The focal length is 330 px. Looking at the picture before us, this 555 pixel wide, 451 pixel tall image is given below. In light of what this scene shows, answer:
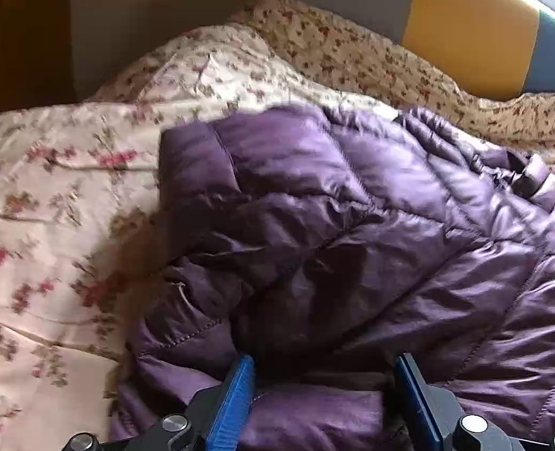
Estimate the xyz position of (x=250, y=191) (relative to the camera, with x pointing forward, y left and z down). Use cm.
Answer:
(13.6, 1.1, -1.4)

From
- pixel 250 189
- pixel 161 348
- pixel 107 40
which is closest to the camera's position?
pixel 161 348

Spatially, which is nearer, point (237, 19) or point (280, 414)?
point (280, 414)

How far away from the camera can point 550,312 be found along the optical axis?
11.4cm

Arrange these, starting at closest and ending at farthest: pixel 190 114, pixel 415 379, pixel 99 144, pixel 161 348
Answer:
pixel 415 379 < pixel 161 348 < pixel 99 144 < pixel 190 114

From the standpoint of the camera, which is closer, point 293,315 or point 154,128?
point 293,315

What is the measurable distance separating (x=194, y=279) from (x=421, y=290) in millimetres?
89

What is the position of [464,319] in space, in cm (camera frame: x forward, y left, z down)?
(11.3, -7.5, 3.6)

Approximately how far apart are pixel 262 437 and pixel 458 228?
0.12m

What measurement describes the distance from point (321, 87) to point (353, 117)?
387mm

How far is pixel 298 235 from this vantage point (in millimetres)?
124

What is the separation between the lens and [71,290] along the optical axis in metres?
0.15

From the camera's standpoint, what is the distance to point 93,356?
126 mm

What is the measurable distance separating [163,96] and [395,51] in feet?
1.89

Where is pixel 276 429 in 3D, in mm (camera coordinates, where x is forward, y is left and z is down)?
(90, 2, 64)

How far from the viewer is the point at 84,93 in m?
1.31

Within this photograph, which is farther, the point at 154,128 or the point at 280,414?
the point at 154,128

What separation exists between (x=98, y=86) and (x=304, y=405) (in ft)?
5.37

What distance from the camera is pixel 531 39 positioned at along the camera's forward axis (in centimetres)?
62.0

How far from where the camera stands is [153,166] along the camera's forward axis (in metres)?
0.23

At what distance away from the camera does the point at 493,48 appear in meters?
0.66

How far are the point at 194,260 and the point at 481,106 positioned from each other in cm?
81.6

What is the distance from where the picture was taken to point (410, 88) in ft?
2.37
